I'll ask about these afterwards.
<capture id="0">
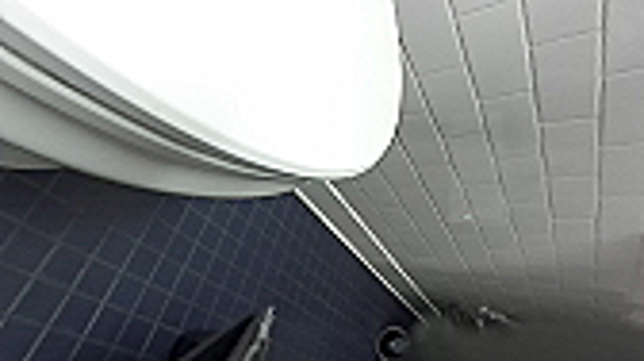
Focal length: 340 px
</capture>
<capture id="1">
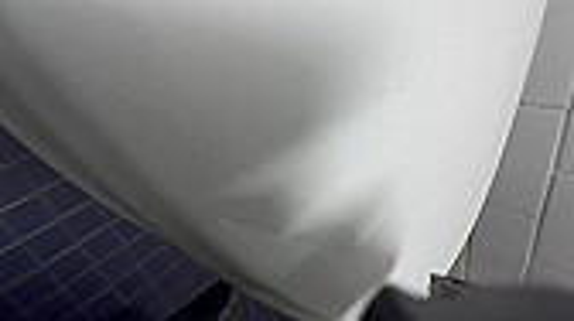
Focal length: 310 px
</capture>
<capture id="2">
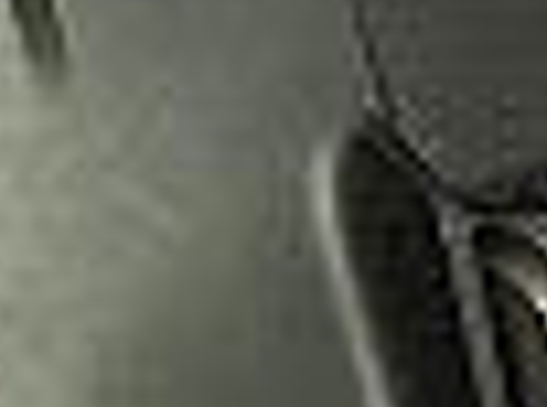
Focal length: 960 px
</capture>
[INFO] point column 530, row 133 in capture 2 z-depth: 18 inches
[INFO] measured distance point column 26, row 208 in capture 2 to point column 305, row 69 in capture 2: 5 inches
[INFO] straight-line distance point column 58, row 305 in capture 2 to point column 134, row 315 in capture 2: 1 inch
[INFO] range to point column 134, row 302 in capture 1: 22 inches
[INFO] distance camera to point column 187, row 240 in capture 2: 15 inches
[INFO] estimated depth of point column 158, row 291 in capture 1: 23 inches
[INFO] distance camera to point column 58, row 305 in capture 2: 14 inches
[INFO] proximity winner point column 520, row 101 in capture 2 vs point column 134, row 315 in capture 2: Point column 134, row 315 in capture 2
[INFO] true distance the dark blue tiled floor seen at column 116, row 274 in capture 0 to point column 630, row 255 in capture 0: 40 inches
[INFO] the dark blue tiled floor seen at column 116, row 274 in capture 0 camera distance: 21 inches
